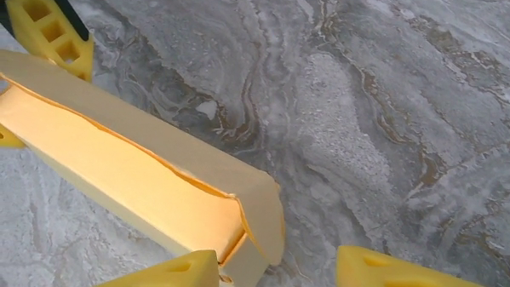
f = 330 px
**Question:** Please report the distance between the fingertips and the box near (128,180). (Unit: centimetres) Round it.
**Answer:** About 8 centimetres.

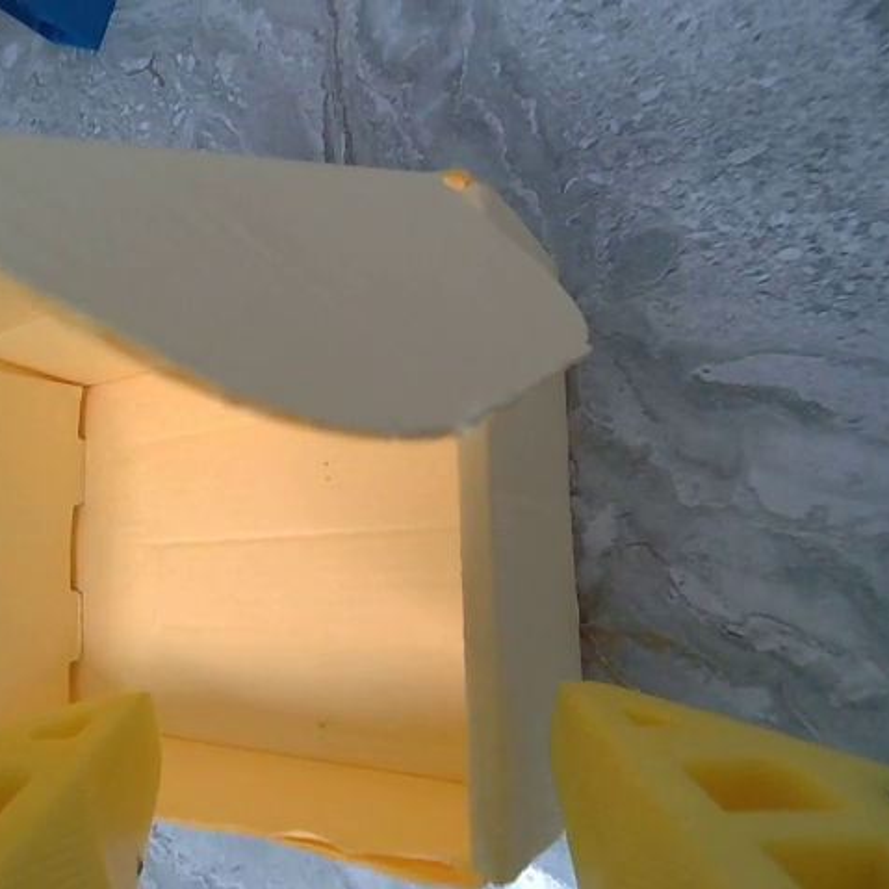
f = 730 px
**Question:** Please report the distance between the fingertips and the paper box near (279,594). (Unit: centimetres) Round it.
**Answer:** About 8 centimetres.

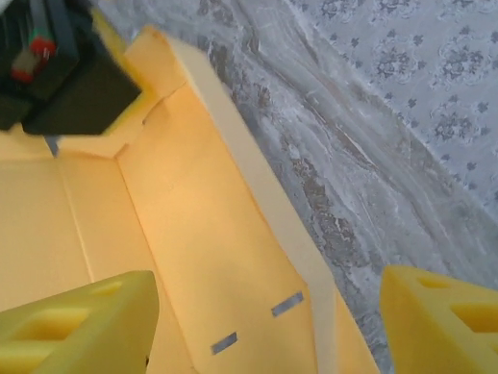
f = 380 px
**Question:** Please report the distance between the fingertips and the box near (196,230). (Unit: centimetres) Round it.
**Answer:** About 13 centimetres.

